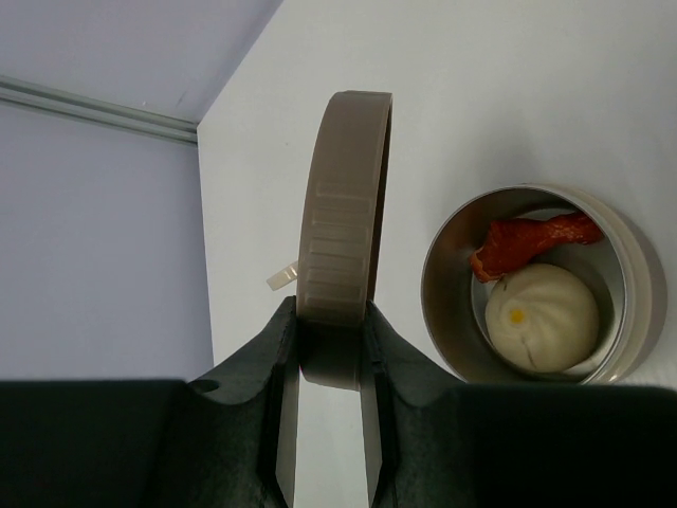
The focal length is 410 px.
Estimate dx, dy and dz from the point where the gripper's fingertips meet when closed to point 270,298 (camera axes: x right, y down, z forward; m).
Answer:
(-0.082, 0.030, 0.349)

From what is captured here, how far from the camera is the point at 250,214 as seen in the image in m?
0.55

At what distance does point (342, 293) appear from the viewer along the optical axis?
0.384 feet

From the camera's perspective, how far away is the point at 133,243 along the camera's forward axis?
64.7 cm

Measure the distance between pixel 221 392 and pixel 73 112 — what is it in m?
0.73

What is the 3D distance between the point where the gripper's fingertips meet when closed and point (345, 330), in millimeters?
29

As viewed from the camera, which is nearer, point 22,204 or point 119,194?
point 22,204

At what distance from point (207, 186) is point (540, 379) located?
1.916 ft

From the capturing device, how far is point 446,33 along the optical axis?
31.1 centimetres

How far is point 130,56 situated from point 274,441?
2.179ft

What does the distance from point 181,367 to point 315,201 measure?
600 mm

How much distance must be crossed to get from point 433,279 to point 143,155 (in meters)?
0.62

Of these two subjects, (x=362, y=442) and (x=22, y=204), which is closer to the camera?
(x=362, y=442)

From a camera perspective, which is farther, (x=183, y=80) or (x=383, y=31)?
(x=183, y=80)

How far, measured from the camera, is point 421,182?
323 mm

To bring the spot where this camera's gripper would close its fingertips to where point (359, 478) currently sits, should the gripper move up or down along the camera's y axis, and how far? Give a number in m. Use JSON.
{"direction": "down", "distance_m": 0.176}

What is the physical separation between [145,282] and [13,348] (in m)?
0.18

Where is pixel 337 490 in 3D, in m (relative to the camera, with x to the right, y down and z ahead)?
(-0.002, 0.218, 0.384)

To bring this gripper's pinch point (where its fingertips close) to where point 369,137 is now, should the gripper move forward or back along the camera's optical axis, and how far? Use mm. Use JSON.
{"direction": "back", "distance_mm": 28}

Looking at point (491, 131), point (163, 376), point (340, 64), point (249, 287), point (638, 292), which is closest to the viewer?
point (638, 292)

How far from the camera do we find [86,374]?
21.96 inches

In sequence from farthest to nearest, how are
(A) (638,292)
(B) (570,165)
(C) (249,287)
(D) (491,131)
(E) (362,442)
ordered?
(C) (249,287) → (E) (362,442) → (D) (491,131) → (B) (570,165) → (A) (638,292)

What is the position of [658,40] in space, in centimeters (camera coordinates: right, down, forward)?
(16.1, -11.0, 20.7)

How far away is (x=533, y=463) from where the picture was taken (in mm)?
31

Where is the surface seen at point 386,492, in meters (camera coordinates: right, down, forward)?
(0.008, 0.043, 0.074)

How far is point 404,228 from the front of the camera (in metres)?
0.34

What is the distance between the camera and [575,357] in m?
0.21
